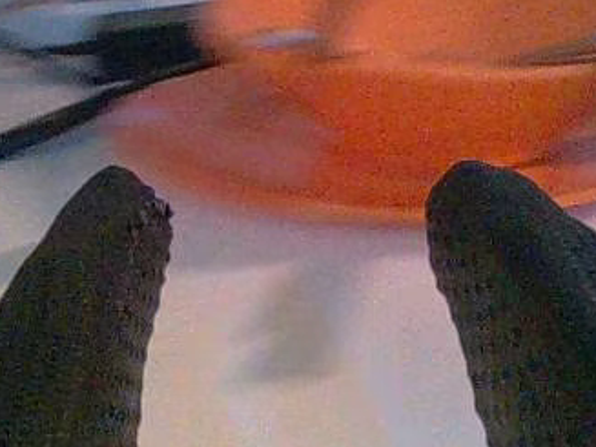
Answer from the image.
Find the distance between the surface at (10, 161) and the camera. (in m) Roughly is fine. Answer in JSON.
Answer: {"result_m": 0.33}
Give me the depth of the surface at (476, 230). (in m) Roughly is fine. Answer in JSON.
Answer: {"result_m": 0.09}
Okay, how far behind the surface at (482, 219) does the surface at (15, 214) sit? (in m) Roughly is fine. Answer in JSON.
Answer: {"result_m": 0.20}
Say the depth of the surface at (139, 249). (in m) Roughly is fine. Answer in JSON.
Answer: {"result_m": 0.09}
